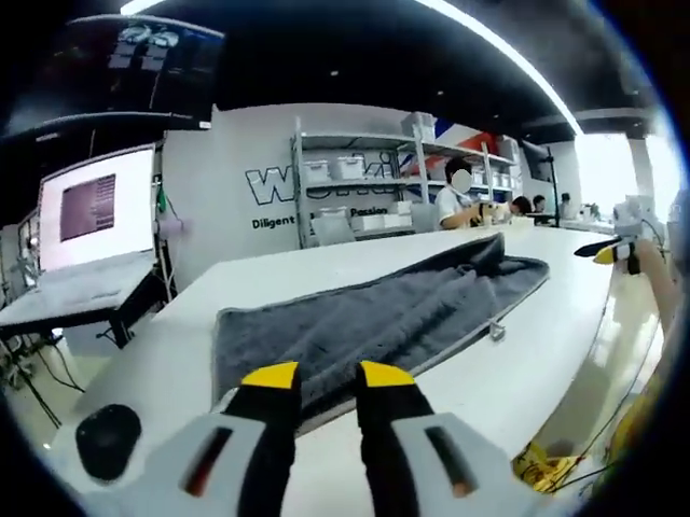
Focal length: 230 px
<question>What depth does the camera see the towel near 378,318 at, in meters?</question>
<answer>About 0.345 m</answer>
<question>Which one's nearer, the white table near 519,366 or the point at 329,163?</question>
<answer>The white table near 519,366</answer>
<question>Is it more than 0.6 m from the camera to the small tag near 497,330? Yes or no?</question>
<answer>No</answer>
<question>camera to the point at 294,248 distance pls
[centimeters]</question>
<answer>About 278.2 cm</answer>
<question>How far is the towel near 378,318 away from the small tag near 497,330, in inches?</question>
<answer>About 7.4 in</answer>
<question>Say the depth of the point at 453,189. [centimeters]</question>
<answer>About 169.4 cm</answer>
